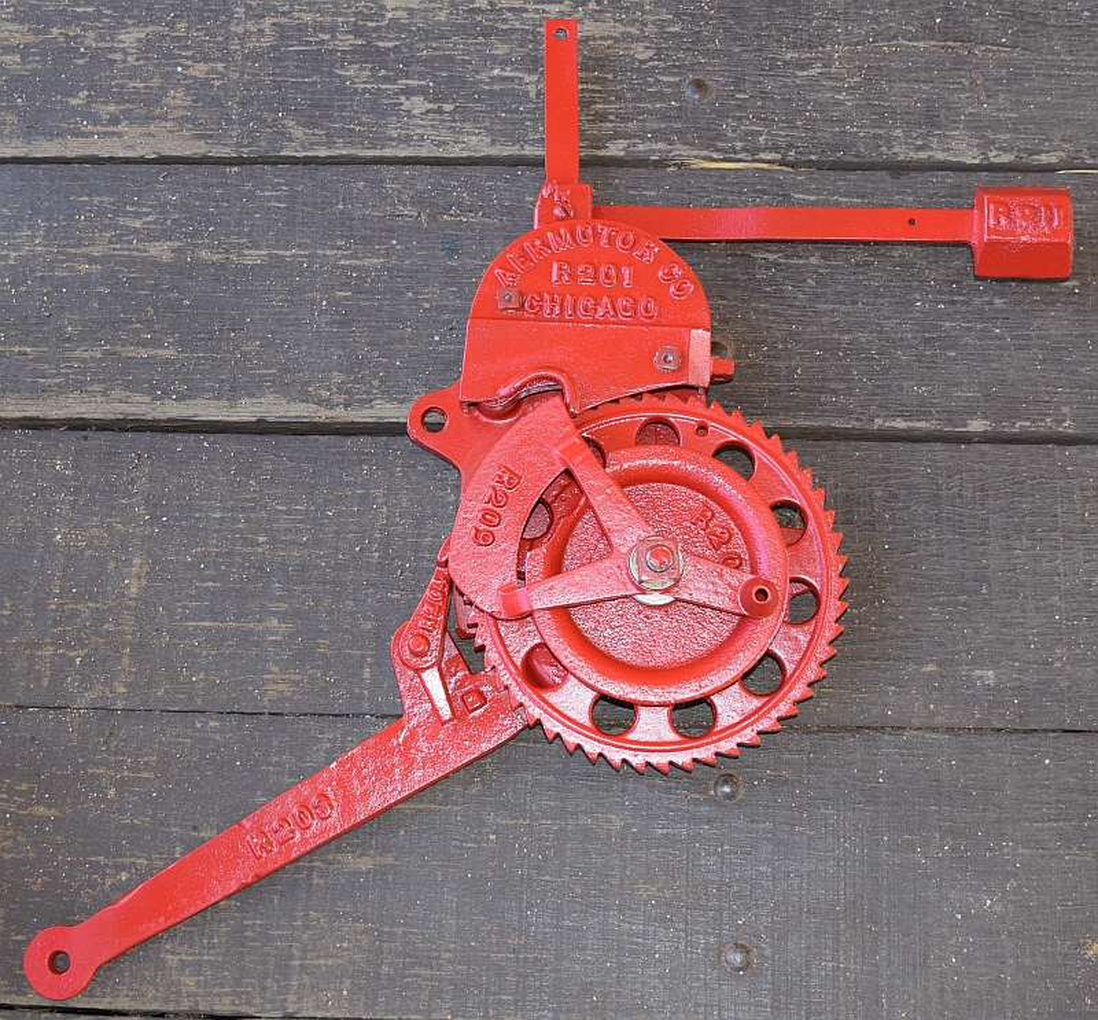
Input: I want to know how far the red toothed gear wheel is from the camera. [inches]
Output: Roughly 32.2 in.
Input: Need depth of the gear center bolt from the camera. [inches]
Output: Roughly 31.0 in.
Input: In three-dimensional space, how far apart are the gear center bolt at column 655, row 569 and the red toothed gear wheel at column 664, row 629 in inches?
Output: Roughly 1.8 in.
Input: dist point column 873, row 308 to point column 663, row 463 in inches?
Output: Roughly 6.1 in.
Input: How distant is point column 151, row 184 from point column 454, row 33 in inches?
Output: Roughly 7.3 in.
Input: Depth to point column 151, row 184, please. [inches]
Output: Roughly 36.0 in.
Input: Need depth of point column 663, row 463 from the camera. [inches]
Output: Roughly 32.4 in.
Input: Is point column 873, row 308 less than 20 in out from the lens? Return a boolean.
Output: False
